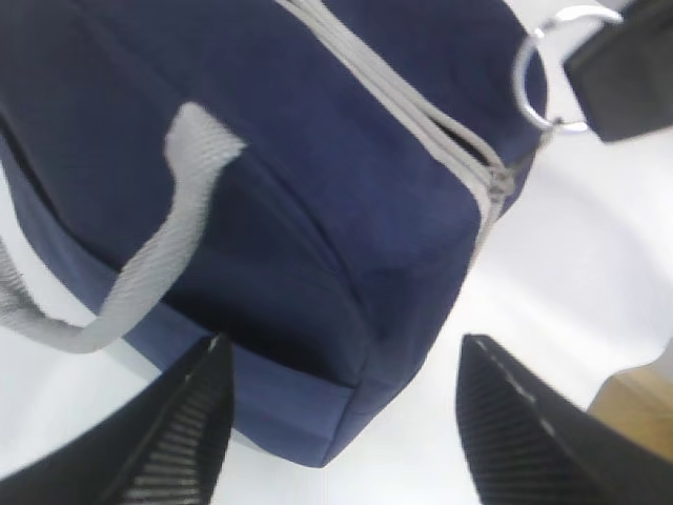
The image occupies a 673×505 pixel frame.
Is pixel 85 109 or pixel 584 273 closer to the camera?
pixel 85 109

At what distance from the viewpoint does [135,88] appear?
13.6 centimetres

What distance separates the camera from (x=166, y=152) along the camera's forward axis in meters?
0.135

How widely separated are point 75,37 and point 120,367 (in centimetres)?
18.8

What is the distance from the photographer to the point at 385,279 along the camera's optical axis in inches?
5.59

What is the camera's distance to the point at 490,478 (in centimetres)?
9.4

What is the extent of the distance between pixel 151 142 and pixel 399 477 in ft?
0.703

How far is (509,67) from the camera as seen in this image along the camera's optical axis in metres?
0.196

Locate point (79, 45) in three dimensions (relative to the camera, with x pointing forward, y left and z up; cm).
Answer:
(14.0, 6.9, 5.1)

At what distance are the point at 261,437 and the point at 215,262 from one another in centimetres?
12.9

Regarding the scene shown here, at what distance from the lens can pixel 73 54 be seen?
14.2 cm

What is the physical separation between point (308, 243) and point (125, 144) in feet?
0.203

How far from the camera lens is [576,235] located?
0.400 meters

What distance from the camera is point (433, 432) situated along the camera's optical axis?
11.35 inches

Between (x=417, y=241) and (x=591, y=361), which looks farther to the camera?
(x=591, y=361)

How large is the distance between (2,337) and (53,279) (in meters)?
0.040

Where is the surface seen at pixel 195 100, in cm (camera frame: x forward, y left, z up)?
(13.1, 3.6, 3.4)

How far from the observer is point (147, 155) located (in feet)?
0.483

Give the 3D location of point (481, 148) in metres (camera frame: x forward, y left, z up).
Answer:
(0.170, -0.047, 0.028)

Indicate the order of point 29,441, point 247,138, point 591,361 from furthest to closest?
point 591,361
point 29,441
point 247,138

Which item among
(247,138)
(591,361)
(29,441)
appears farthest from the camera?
(591,361)

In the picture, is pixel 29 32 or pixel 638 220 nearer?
pixel 29 32

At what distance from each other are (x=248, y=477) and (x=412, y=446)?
8.8 centimetres
